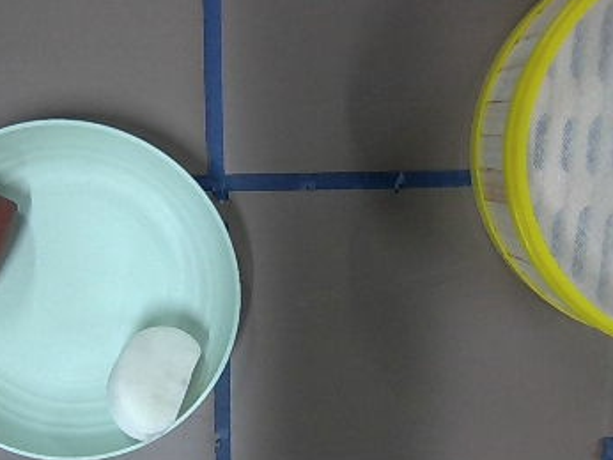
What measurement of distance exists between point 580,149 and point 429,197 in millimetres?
85

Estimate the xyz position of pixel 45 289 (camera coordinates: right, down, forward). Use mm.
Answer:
(-157, 35, 480)

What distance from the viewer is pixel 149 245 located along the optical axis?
483 millimetres

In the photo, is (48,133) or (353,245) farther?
(353,245)

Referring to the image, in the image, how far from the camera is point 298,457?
510 millimetres

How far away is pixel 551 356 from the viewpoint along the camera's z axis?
517 mm

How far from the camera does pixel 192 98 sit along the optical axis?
0.479m

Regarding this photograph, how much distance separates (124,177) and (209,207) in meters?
0.056

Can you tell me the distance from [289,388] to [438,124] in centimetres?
18.1

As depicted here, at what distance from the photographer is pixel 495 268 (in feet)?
1.661

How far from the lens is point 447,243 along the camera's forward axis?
502 millimetres

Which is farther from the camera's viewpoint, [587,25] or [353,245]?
[353,245]

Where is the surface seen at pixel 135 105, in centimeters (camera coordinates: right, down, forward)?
(-9.9, -7.3, 47.7)

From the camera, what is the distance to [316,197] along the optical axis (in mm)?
492

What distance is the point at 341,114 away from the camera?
48.8 centimetres

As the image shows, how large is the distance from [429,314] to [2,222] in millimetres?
257

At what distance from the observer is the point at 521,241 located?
0.441 metres

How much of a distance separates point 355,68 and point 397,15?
37mm

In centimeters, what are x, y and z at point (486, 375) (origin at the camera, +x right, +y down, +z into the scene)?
(11.0, 9.0, 51.4)

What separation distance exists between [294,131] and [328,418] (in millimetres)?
177

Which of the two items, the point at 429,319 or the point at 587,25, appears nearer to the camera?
the point at 587,25
